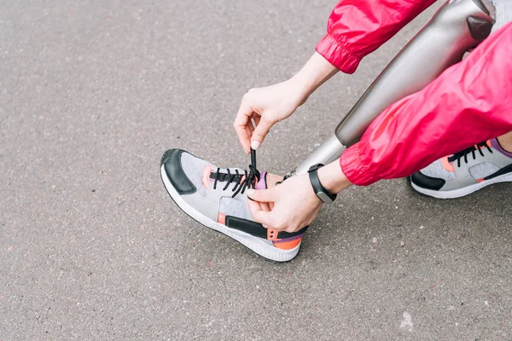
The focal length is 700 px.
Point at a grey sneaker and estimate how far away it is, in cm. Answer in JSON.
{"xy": [224, 202], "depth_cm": 108.7}
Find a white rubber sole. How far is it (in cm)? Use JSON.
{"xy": [227, 230], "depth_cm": 109.7}
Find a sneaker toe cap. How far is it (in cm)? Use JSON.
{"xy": [177, 171], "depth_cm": 110.1}
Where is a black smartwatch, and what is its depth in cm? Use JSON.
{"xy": [318, 185], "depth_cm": 96.3}
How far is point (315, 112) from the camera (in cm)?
130.3
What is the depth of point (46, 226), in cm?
118.1
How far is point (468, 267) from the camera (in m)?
1.089
